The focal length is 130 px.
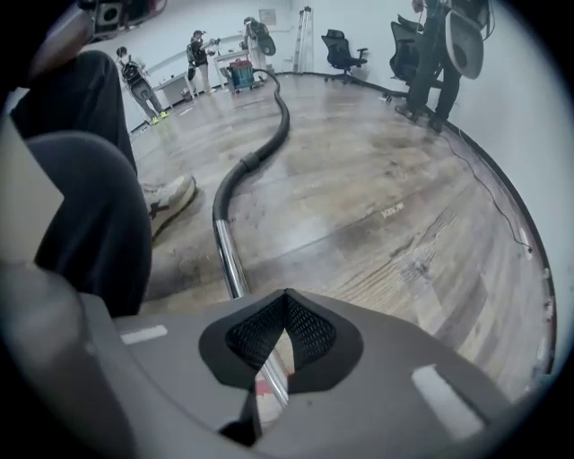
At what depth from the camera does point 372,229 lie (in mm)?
280

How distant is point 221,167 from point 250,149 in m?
0.14

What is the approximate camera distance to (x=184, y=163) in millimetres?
503

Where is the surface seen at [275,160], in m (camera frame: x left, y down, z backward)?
(0.038, -0.210, -0.428)

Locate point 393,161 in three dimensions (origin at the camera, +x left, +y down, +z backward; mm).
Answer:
(-396, -231, -402)

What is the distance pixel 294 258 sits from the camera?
0.870 ft

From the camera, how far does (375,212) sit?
0.989 ft

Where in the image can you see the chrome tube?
[230, 256]

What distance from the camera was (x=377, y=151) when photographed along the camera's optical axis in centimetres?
43.4

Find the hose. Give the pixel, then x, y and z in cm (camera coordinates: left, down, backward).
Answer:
(277, 141), at (3.6, -31.0, -46.2)

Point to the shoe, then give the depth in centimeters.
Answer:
[171,198], 30.6 centimeters

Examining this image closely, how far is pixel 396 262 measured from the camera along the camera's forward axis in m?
0.24

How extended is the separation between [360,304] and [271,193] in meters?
0.33

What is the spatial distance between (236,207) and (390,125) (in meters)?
0.96

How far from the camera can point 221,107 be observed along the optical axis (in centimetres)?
102.3

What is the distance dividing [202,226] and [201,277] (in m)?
0.13

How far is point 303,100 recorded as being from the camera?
0.85m

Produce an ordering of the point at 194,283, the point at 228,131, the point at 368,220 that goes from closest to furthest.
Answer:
1. the point at 194,283
2. the point at 368,220
3. the point at 228,131

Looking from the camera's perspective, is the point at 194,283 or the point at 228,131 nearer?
the point at 194,283

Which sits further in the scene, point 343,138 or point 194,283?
point 343,138
